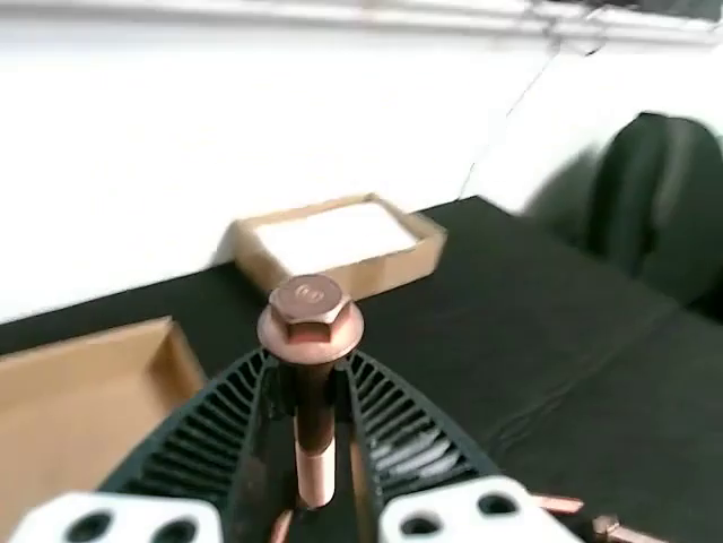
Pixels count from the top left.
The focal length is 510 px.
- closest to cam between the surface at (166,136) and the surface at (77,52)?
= surface at (77,52)
